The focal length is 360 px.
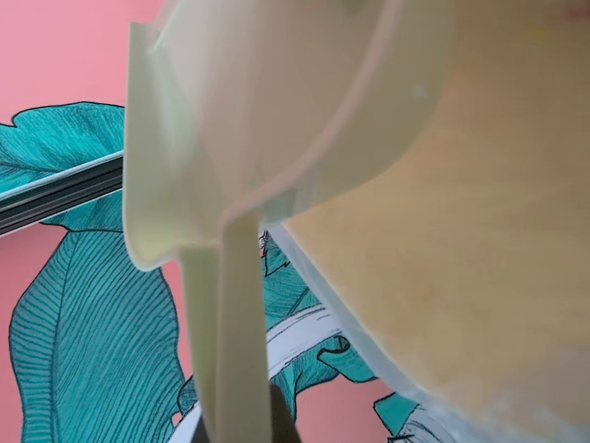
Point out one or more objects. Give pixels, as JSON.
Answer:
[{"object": "pale green dustpan", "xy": [241, 114]}]

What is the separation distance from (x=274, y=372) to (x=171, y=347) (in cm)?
12.5

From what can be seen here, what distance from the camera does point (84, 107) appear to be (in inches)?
15.37

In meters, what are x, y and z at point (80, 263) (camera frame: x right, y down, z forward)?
(-0.280, 0.051, 0.433)

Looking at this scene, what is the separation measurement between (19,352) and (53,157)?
0.732ft

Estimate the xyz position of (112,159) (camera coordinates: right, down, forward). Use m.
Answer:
(-0.261, -0.082, 0.472)

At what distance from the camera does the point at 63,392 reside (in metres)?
0.373

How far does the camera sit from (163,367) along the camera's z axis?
0.403 m

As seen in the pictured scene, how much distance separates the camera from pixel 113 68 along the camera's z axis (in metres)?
0.372

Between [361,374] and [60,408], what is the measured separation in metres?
0.341

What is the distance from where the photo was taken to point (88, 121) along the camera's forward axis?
408 mm

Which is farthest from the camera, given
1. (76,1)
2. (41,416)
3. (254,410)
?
(41,416)

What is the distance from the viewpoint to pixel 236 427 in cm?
7.0

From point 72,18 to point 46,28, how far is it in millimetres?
26

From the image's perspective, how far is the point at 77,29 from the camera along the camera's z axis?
0.318 meters

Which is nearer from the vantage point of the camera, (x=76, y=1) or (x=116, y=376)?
(x=76, y=1)

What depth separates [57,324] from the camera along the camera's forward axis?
398 mm

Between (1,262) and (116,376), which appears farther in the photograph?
(1,262)
